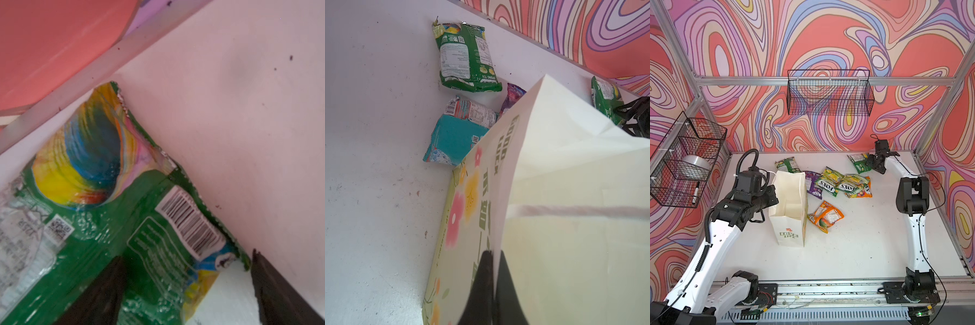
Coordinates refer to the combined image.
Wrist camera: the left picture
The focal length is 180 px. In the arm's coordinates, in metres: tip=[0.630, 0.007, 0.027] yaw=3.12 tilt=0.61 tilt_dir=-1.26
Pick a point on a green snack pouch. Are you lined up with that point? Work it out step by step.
Green snack pouch: pixel (110, 225)
Spot straight below the gripper: (188, 265)
Gap right in the picture ≈ -0.036 m
Gap up in the picture ≈ 0.020 m
Picture right, in the arm's axes = (cos(yaw), sin(yaw)) = (cos(3.12), sin(3.12)) = (-1.000, 0.022)
Picture up, in the arm's axes = (-sin(yaw), cos(yaw)) = (-0.022, -1.000)
Move = gap right × picture right + gap up × picture up = -0.036 × (-1.000, 0.022) + 0.020 × (-0.022, -1.000) = (0.036, -0.021) m
Goal = tip + move = (0.630, 0.007) + (0.036, -0.021) = (0.666, -0.014) m
Distance to move = √(0.036² + (-0.021)²) = 0.042 m
Lined up (within 0.02 m)? 0.042 ≥ 0.02, so no
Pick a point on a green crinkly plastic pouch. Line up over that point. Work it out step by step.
Green crinkly plastic pouch: pixel (104, 241)
Spot straight below the gripper: (188, 265)
Gap right in the picture ≈ -0.038 m
Gap up in the picture ≈ 0.012 m
Picture right, in the arm's axes = (cos(yaw), sin(yaw)) = (cos(3.12), sin(3.12)) = (-1.000, 0.022)
Picture up, in the arm's axes = (-sin(yaw), cos(yaw)) = (-0.022, -1.000)
Move = gap right × picture right + gap up × picture up = -0.038 × (-1.000, 0.022) + 0.012 × (-0.022, -1.000) = (0.038, -0.013) m
Goal = tip + move = (0.630, 0.007) + (0.038, -0.013) = (0.668, -0.006) m
Distance to move = √(0.038² + (-0.013)²) = 0.040 m
Lined up before the move (within 0.02 m)? 0.040 ≥ 0.02, so no
